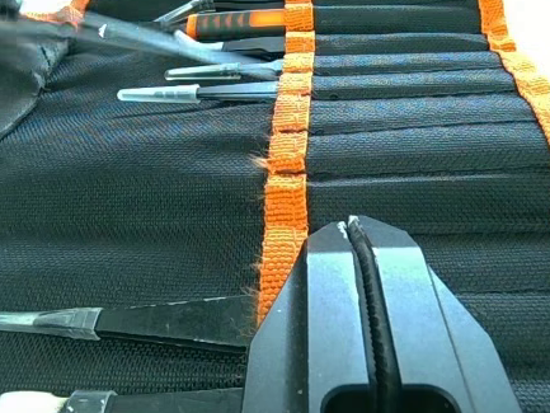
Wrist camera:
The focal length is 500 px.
The point at 329,34 has a depth from the camera of 7 in.
The point at 468,207 lies at roughly 5 in from the camera.
From the viewpoint of this photo, the point at 296,244 is 4 in away.
Of the point at 305,343 and the point at 485,97, the one with the larger depth is the point at 485,97.
Judging by eye, the point at 471,271 is 4 in from the camera.
